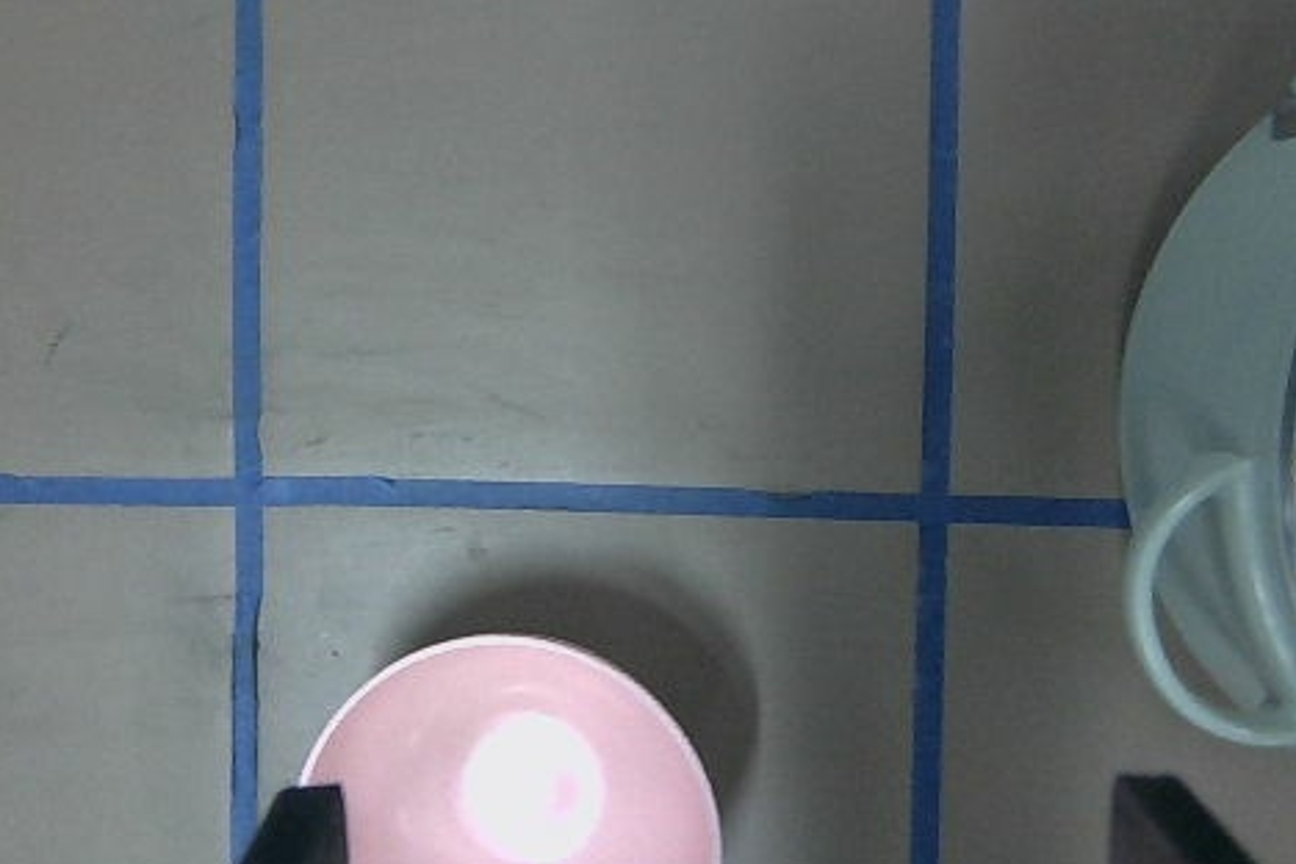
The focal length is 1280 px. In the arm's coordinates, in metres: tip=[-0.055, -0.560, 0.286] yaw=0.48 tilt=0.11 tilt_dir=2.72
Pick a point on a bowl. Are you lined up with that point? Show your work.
Bowl: pixel (535, 840)
Spot straight below the gripper: (710, 499)
Offset right in the image ≈ -0.061 m
Offset up in the image ≈ -0.117 m
Image right, in the arm's axes = (cos(yaw), sin(yaw)) = (cos(0.48), sin(0.48)) = (0.887, 0.462)
Image up, in the arm's axes = (-sin(yaw), cos(yaw)) = (-0.462, 0.887)
Move = offset right × image right + offset up × image up = -0.061 × (0.887, 0.462) + (-0.117) × (-0.462, 0.887) = (0.000, -0.132) m
New position = tip + move = (-0.055, -0.560) + (0.000, -0.132) = (-0.055, -0.692) m
Distance to move = √(0.000² + (-0.132)²) = 0.132 m
Lined up (within 0.02 m)? 0.132 ≥ 0.02, so no
